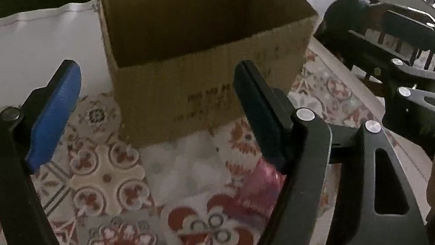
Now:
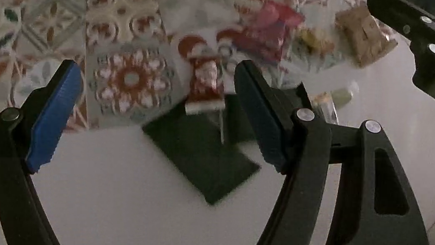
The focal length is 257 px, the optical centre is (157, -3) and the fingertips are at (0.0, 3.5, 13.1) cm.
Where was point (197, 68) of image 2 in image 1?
out of view
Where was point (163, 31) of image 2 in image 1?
[152, 202]
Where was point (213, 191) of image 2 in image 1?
out of view
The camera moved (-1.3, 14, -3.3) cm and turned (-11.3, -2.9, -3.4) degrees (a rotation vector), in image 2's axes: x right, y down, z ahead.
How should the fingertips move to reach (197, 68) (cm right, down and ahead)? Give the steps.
Same point in image 1: out of view, so can't triangulate
Depth ≈ 23.2 cm
Right of the camera ≈ 3.7 cm
Down from the camera ≈ 6.6 cm
Offset = (right, down, depth) - fingertips = (3.7, 6.6, 23.2) - (0.0, 3.5, 13.1) = (3.7, 3.1, 10.1) cm
If I closed now, would that point be between the fingertips? no
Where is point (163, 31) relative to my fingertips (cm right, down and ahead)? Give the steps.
Same point in image 1: (152, 202)
Lens distortion: too large to triangulate
Depth ≈ 29.0 cm
Right of the camera = (x - centre x) * depth / focal length = (163 - 157) * 29.0 / 257 = 0.7 cm
Down from the camera = (y - centre y) * depth / focal length = (31 - (-3)) * 29.0 / 257 = 3.8 cm
Offset = (right, down, depth) - fingertips = (0.7, 3.8, 29.0) - (0.0, 3.5, 13.1) = (0.7, 0.3, 15.9) cm
If I closed now, would that point be between the fingertips? no
